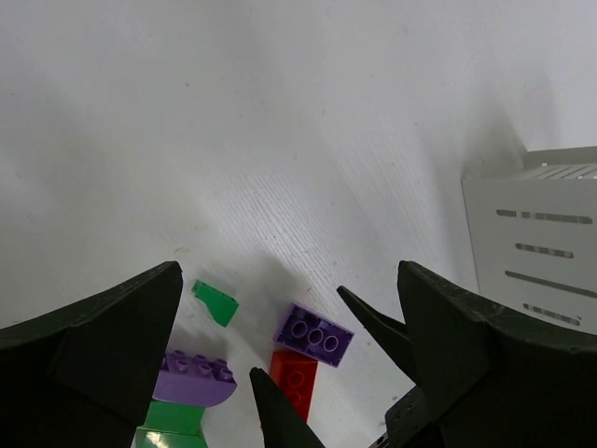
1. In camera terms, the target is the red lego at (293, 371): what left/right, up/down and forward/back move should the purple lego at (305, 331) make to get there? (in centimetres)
Left: 0.9 centimetres, down: 3.1 centimetres, forward: 0.1 centimetres.
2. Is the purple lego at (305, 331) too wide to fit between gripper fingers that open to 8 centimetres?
No.
